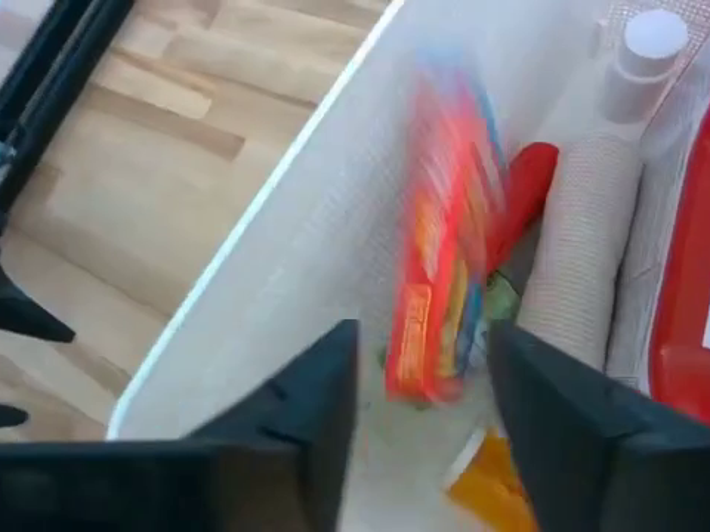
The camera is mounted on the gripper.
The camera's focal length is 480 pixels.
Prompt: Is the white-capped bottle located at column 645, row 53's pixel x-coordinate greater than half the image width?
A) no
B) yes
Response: B

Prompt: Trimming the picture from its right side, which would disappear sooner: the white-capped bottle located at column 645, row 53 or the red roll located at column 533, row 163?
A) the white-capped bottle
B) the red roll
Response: A

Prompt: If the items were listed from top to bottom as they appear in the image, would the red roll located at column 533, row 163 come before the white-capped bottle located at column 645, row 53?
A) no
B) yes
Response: A

